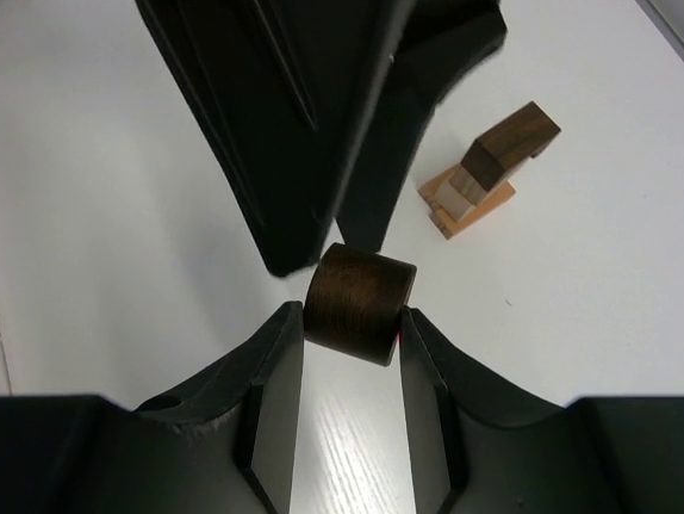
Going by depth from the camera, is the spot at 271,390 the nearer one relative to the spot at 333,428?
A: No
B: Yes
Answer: B: Yes
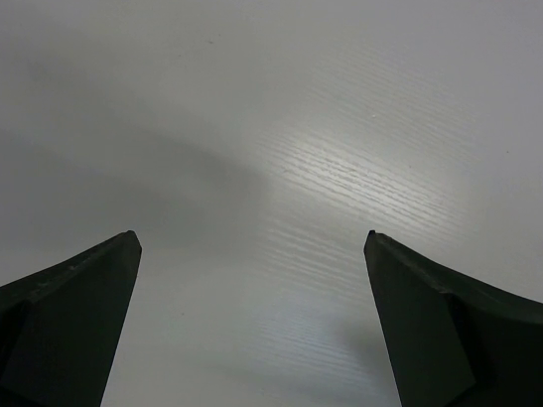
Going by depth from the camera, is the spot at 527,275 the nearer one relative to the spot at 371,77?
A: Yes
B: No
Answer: B: No
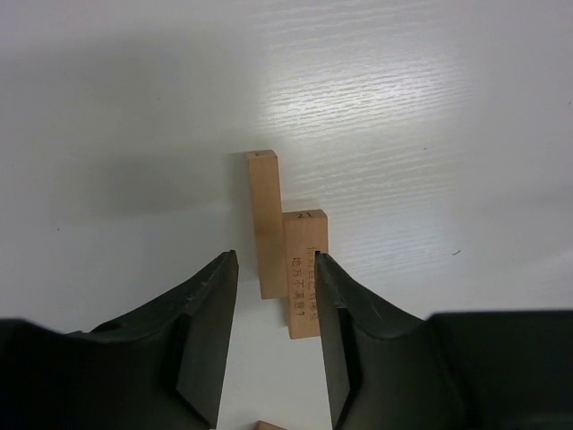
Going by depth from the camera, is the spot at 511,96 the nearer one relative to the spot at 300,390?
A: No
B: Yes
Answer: B: Yes
